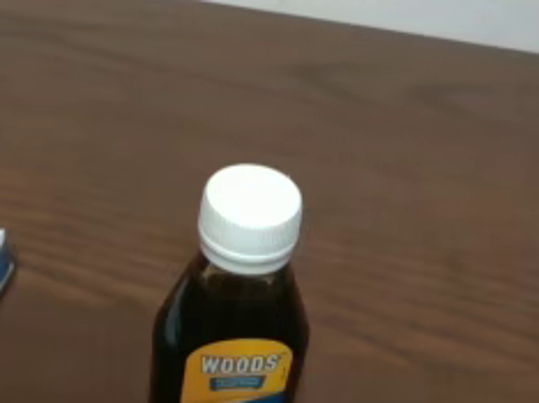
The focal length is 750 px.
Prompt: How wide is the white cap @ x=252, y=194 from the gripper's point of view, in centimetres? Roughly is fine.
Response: 3 centimeters

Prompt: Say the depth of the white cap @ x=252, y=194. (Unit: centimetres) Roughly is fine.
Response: 22 centimeters

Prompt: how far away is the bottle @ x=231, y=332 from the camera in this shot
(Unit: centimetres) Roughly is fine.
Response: 23 centimeters

